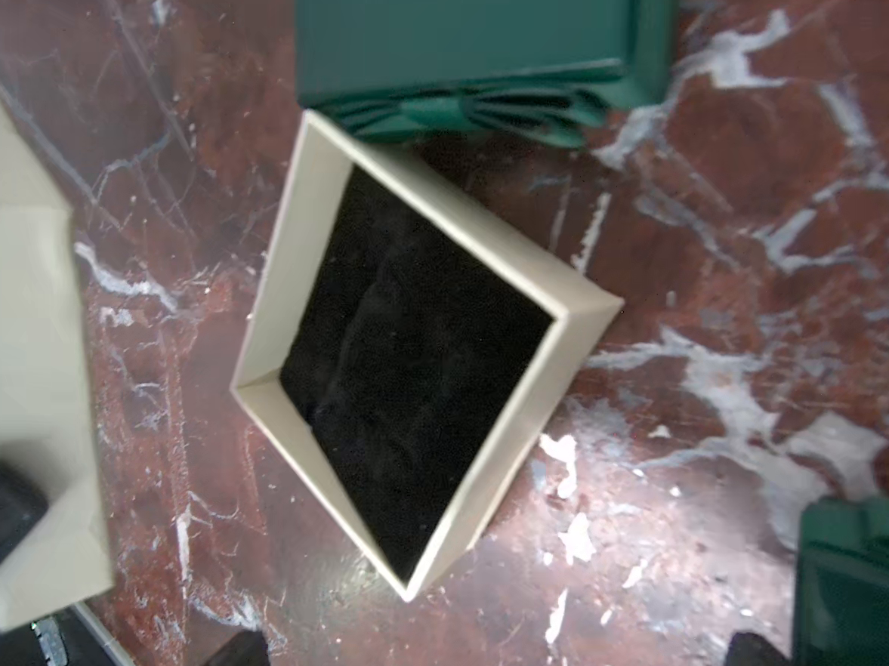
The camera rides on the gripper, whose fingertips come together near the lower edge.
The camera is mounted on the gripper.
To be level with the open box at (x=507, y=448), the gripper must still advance 3.9 centimeters.
